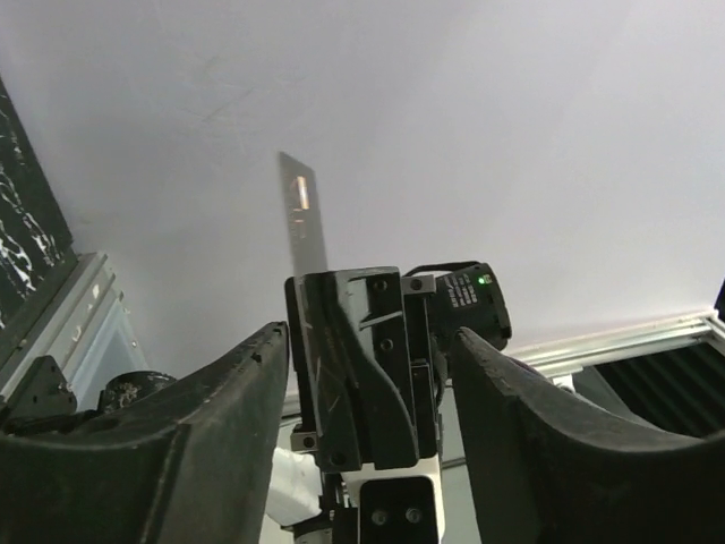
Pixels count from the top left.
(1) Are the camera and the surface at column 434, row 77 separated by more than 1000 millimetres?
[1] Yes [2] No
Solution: [2] No
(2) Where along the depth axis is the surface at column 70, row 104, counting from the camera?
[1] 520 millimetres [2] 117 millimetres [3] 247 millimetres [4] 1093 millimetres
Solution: [1] 520 millimetres
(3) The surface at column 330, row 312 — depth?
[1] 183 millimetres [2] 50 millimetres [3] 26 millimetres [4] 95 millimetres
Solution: [1] 183 millimetres
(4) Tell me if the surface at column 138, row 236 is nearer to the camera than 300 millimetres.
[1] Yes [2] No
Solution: [2] No
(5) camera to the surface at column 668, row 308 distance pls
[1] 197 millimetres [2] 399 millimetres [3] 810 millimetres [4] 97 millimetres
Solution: [3] 810 millimetres
